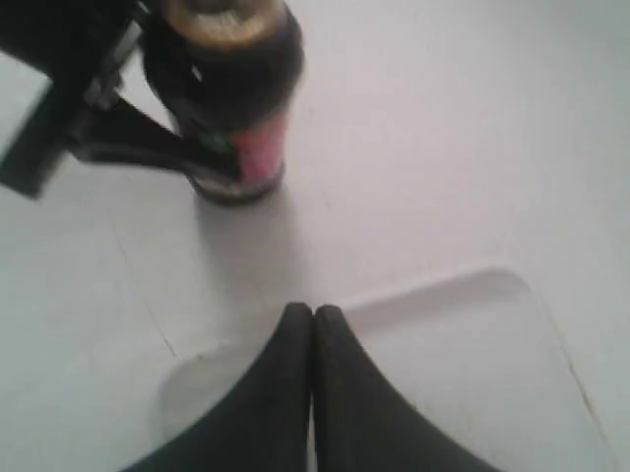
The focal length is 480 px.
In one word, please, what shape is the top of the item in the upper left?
Round
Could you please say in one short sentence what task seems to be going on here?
A black gripper seems to be grasping or moving a dark container with a red area on it.
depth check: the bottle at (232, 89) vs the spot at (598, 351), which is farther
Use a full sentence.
Given the bottle at (232, 89) and the spot at (598, 351), the farther one from the lens is the spot at (598, 351).
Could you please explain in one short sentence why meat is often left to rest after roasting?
Resting helps the meat keep more of its juices when it is cut.
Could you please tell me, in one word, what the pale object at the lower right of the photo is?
Tray
